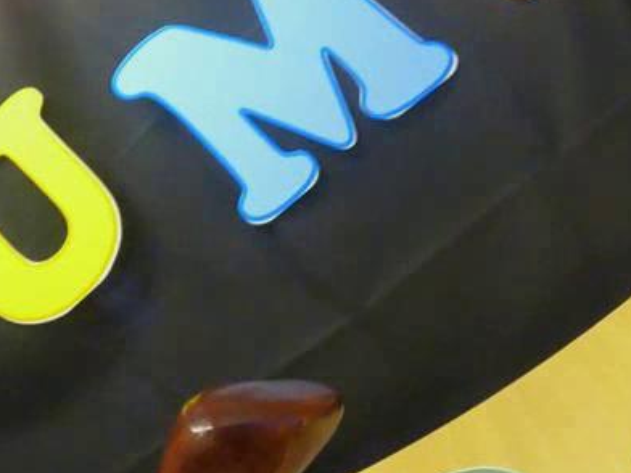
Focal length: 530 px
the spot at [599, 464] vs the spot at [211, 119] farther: The spot at [211, 119]
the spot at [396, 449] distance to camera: 690 millimeters
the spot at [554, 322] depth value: 657 millimeters
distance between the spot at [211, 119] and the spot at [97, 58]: 186 millimeters
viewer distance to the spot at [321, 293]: 654 millimeters
